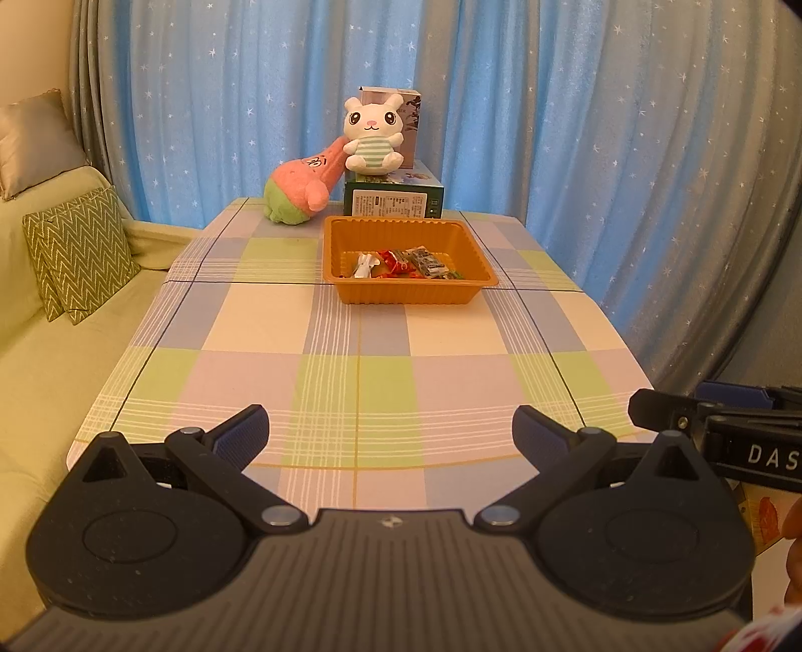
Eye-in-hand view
> What's the distance from my viewpoint to the white rabbit plush at pixel (374, 136)?
0.696 m
> How wide should I open the fingers to get around the orange tray?
0.274 m
> Please compute the straight-line distance between the green box at pixel (394, 203) and the white rabbit plush at pixel (374, 136).
0.148 m
> Depth-wise, which is further back, the green box or the orange tray?
The green box
> The pink plush at pixel (301, 188) — depth?
0.755 m
> Not the pixel distance, the real one: how far is the pink plush at pixel (301, 188) from the orange tray at pixel (409, 296)?
0.367 m
